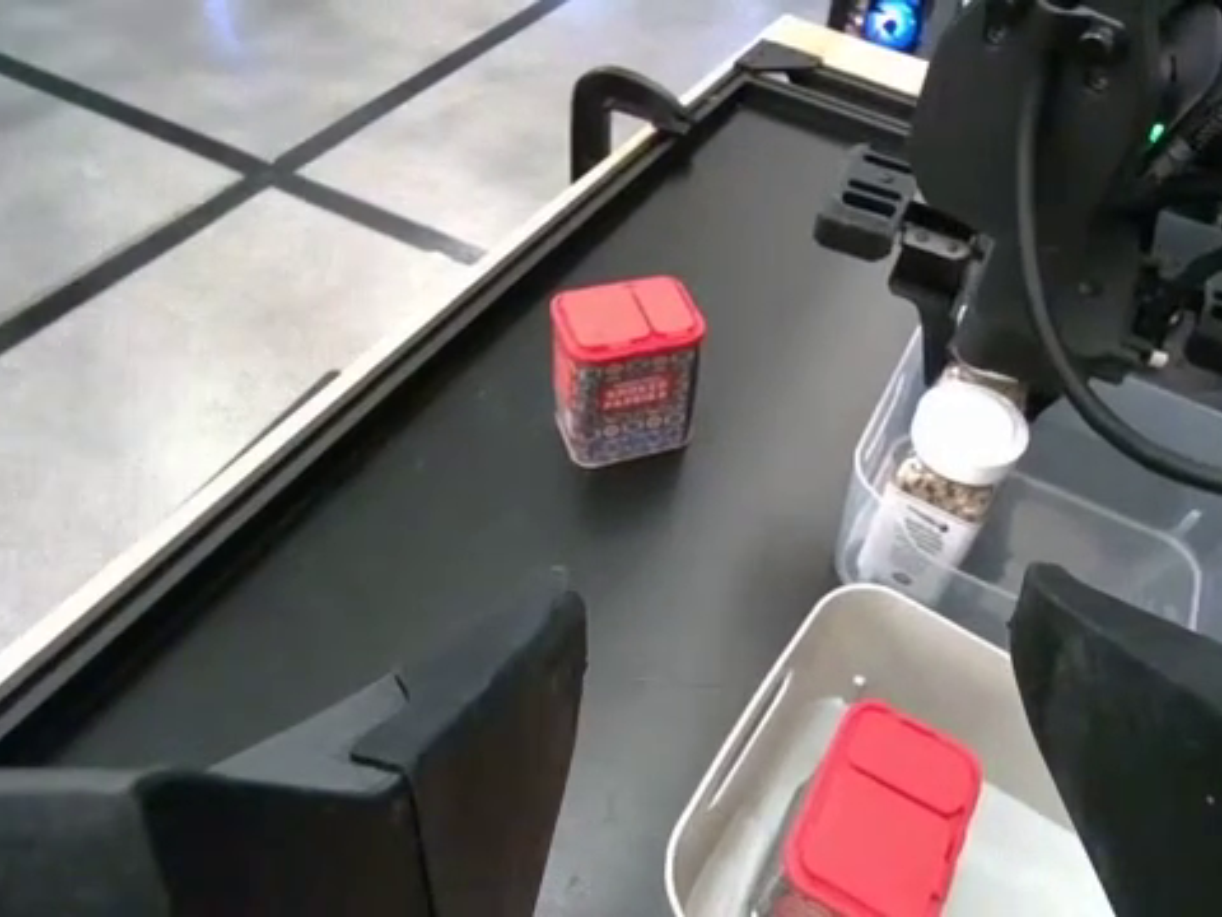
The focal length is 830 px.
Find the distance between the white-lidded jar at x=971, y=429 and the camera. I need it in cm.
32.5 centimetres
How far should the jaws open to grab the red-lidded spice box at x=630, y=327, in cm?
6.7 centimetres
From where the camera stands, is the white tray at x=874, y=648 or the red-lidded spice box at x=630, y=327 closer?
The white tray
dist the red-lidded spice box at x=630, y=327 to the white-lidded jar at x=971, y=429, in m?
0.160 metres
